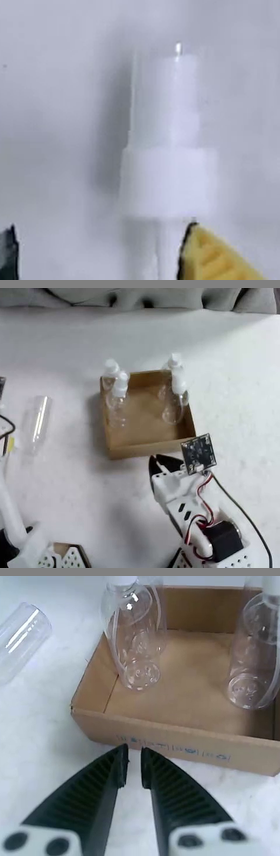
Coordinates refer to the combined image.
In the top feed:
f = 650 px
(1) What is the depth value of point (237, 95) (cm)?
Solution: Approx. 17.3 cm.
(2) How far does the camera sit from point (98, 63) (cm)?
Solution: Approx. 17.8 cm.
(3) I'd like the distance from the camera to point (145, 135). Use cm.
Solution: Approx. 16.3 cm.
(4) What's the straight distance from point (260, 187) over to point (226, 61) (cm)?
Solution: Approx. 3.4 cm.
(5) Less than 12 cm between the lens and point (138, 80)? Write 1 for yes and 0 for no.
Solution: 0
(6) How far off is point (226, 61) from whoever took this picture (cm)?
Solution: Approx. 17.3 cm.
(7) Estimate the distance from the camera to point (260, 187). Use cm.
Solution: Approx. 17.2 cm.
(8) Compute the depth of point (160, 42) in camera coordinates. Use cm.
Solution: Approx. 17.6 cm.
